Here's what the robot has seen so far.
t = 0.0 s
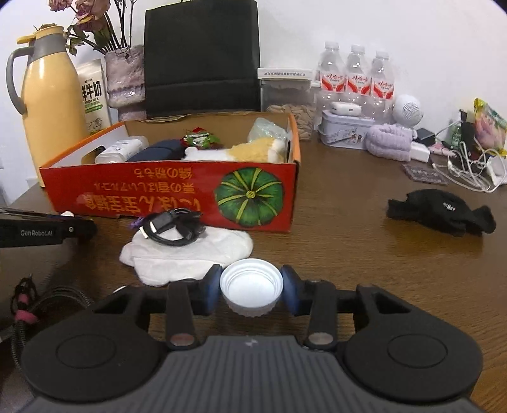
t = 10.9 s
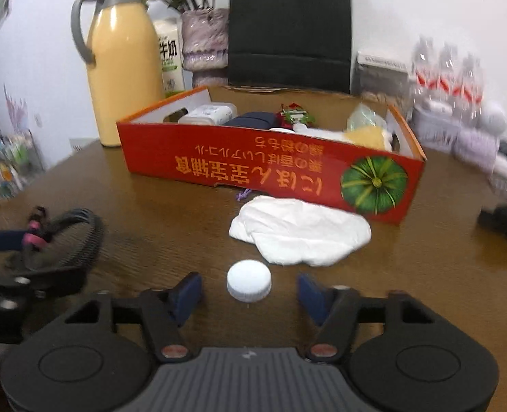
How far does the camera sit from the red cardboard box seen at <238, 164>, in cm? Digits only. 23.6
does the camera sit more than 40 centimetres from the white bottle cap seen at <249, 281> no
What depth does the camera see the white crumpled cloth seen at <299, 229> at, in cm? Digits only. 19.7
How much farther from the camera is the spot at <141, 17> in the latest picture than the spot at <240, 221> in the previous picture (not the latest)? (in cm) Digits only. 9.0
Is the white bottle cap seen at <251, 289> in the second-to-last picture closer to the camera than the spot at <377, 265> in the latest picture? yes
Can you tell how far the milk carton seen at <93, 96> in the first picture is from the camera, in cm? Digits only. 41.6
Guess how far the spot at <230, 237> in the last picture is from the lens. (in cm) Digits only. 20.4
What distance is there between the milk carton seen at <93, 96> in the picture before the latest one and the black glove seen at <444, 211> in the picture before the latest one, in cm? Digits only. 68.3
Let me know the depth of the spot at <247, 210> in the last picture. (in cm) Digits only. 22.0
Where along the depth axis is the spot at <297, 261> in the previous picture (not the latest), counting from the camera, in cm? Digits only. 18.9
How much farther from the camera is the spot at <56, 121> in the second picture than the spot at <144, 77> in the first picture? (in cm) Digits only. 55.2
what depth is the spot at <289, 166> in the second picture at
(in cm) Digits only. 21.8
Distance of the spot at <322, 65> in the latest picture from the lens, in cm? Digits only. 41.3
